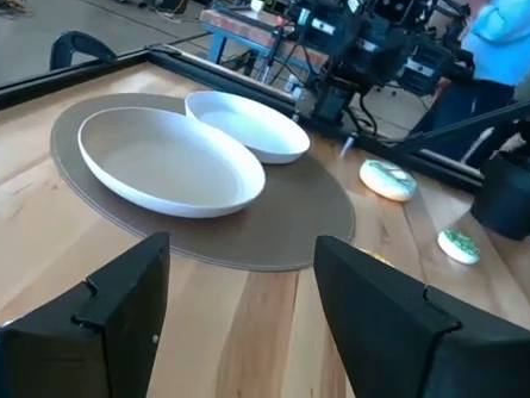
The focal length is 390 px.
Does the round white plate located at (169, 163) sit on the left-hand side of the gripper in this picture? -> yep
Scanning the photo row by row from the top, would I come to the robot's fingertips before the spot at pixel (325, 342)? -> Yep.
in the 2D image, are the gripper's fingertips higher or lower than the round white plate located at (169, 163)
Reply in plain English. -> In the 2D image, the gripper's fingertips appear lower than the round white plate located at (169, 163).
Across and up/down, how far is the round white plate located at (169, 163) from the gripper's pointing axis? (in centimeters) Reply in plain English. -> The gripper should go 6.3 cm to the left and 6.8 cm down.
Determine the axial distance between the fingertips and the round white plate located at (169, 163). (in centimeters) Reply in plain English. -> Around 31.9 cm to go.
